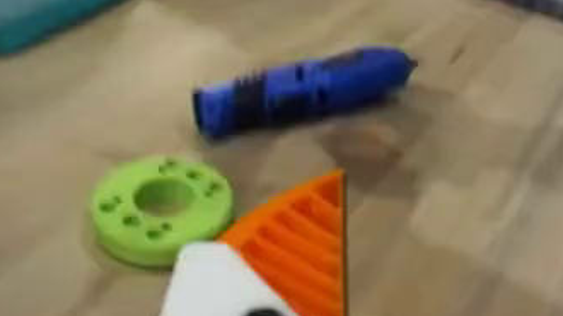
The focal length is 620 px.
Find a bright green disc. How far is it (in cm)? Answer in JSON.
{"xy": [162, 200], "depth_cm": 41.5}
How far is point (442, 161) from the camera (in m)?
0.505
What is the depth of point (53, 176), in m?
0.428
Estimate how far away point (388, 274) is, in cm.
39.7
